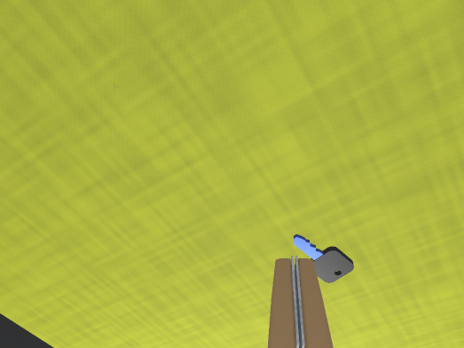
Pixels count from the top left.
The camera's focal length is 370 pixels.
[request] how far from the key are the gripper tips right now
[reply] It measures 0.072 m.
